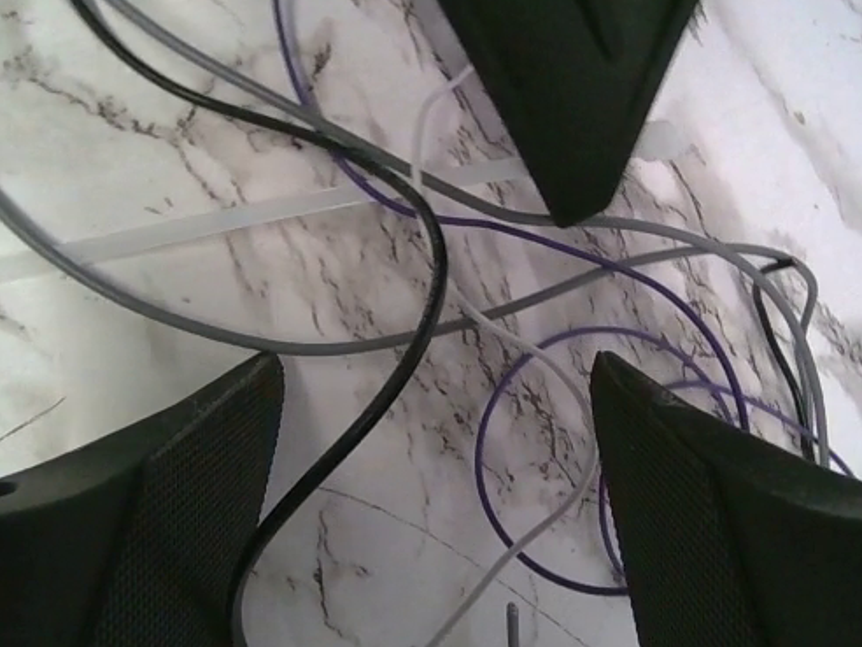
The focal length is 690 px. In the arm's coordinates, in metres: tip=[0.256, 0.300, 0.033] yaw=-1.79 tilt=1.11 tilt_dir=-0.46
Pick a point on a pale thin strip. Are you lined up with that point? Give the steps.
Pale thin strip: pixel (84, 249)
Going straight down, the gripper lands at: (388, 377)
Error right in the picture ~ -0.068 m
Error up in the picture ~ 0.024 m
Picture right, in the arm's axes = (cos(yaw), sin(yaw)) = (cos(-1.79), sin(-1.79)) = (-0.217, -0.976)
Picture up, in the arm's axes = (-sin(yaw), cos(yaw)) = (0.976, -0.217)
Move = error right * picture right + error up * picture up = -0.068 * (-0.217, -0.976) + 0.024 * (0.976, -0.217) = (0.038, 0.061) m
Goal = tip + move = (0.256, 0.300) + (0.038, 0.061) = (0.294, 0.361) m
Distance to move = sqrt(0.038**2 + 0.061**2) = 0.072 m
Lined up (within 0.02 m)? 0.072 >= 0.02, so no
